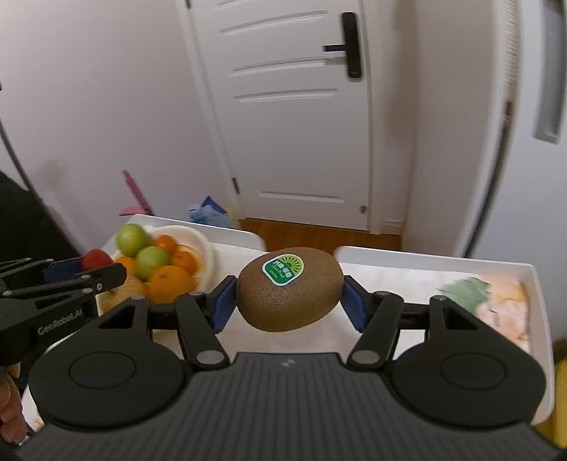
- Determine whether the point at column 215, row 425 is positioned farther from the camera than the point at column 373, row 344.
(1) Yes (2) No
- (2) No
- Give me the range from the camera to the point at column 330, row 417.
(1) 2.6cm (2) 8.1cm (3) 3.8cm (4) 5.6cm
- (3) 3.8cm
- I want to know how far the point at column 405, row 176 is from the camera.
(1) 271.6cm (2) 174.5cm (3) 72.0cm (4) 112.1cm
- (4) 112.1cm
- So is the point at column 465, row 231 further from the camera than 57cm, would you say?
(1) Yes (2) No
- (2) No
- Would you say the point at column 353, row 242 is behind the point at column 284, row 441, depth-wise, from the camera's view?
(1) No (2) Yes
- (2) Yes
- Determine the distance from the point at column 215, row 425 to the point at column 330, row 417.
(1) 4.1cm (2) 1.1cm (3) 8.0cm (4) 2.1cm
- (4) 2.1cm
